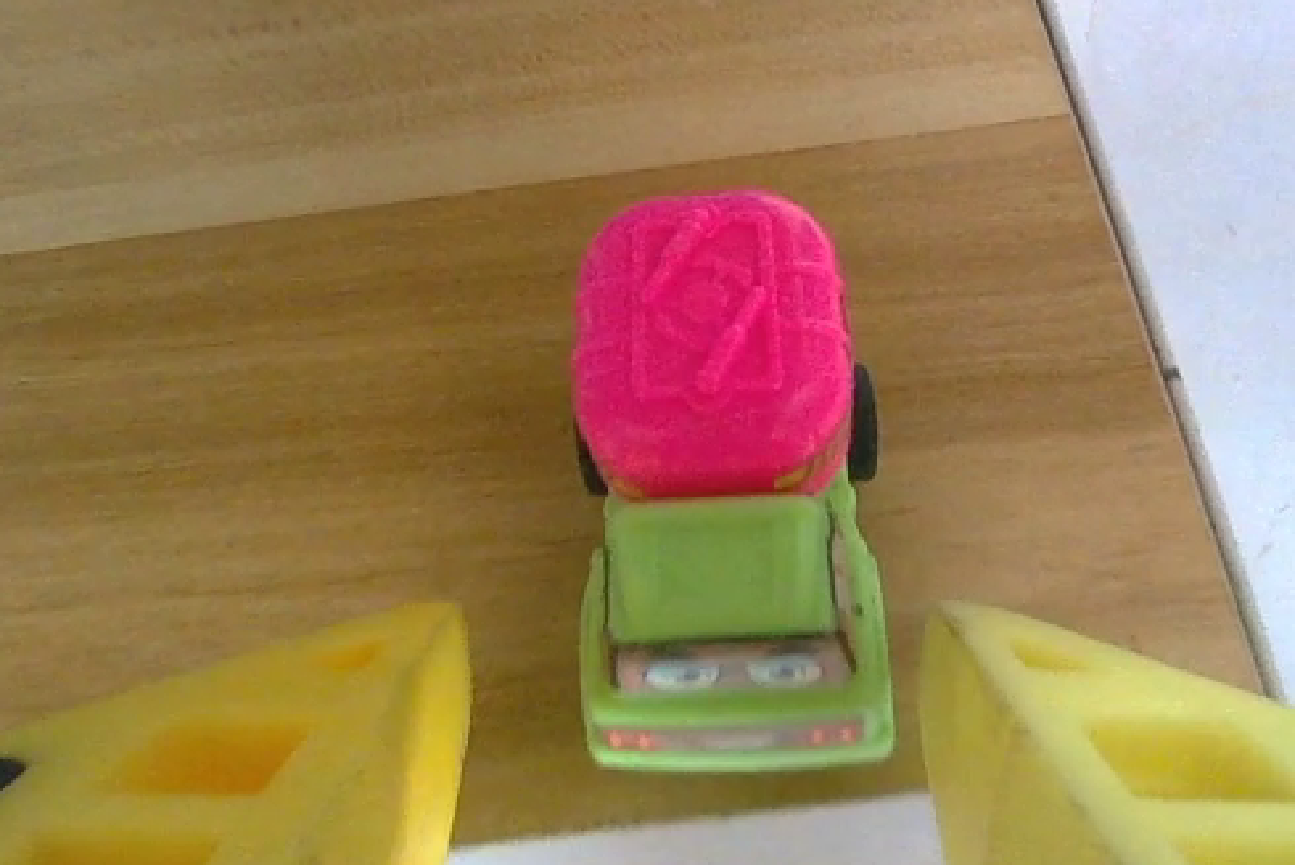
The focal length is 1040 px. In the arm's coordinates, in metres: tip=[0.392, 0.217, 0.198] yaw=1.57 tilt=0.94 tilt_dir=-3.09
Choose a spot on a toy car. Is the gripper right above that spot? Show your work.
Toy car: pixel (730, 501)
Spot straight below the gripper: (697, 657)
Gap right in the picture: about 0.003 m
Gap up in the picture: about 0.012 m
Picture right, in the arm's axes = (cos(yaw), sin(yaw)) = (cos(1.57), sin(1.57)) = (0.001, 1.000)
Picture up, in the arm's axes = (-sin(yaw), cos(yaw)) = (-1.000, 0.001)
Move = gap right * picture right + gap up * picture up = 0.003 * (0.001, 1.000) + 0.012 * (-1.000, 0.001) = (-0.012, 0.003) m
New position = tip + move = (0.392, 0.217) + (-0.012, 0.003) = (0.380, 0.220) m
Distance to move = sqrt((-0.012)^2 + 0.003^2) = 0.012 m
Lined up (within 0.02 m)? 0.012 < 0.02, so yes
